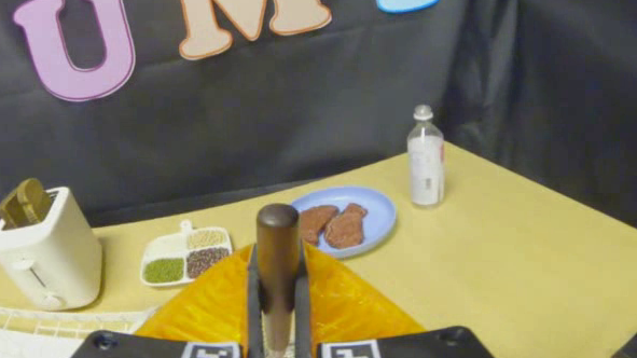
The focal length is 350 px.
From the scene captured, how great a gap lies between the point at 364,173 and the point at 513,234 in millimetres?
408

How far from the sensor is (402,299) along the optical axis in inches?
17.29

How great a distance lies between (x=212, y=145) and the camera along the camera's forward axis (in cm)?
80.7

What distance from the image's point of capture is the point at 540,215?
511 millimetres

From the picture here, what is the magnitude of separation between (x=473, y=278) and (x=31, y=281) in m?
0.612

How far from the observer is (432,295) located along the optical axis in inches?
16.95

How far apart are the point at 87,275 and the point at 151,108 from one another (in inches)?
18.02

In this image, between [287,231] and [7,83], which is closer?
[287,231]

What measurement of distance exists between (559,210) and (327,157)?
569 millimetres

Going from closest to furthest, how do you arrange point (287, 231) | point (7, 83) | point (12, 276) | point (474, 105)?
point (287, 231) → point (12, 276) → point (7, 83) → point (474, 105)

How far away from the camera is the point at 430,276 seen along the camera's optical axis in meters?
0.468

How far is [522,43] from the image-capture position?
0.870m

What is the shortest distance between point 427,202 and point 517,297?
278 mm

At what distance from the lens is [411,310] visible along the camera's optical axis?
417 mm

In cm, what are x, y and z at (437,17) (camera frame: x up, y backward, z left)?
(45.5, -78.0, -31.8)

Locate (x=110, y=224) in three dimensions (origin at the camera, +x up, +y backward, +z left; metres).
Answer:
(-0.167, -0.828, 0.546)

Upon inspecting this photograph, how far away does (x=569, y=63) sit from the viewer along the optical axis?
747 millimetres

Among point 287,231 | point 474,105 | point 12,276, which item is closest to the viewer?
point 287,231

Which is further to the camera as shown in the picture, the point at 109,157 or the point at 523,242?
the point at 109,157

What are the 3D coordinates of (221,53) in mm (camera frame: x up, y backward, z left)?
(313, -708, 213)

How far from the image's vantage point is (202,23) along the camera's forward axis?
2.165 feet

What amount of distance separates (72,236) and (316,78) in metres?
0.641

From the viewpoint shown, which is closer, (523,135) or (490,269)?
(490,269)
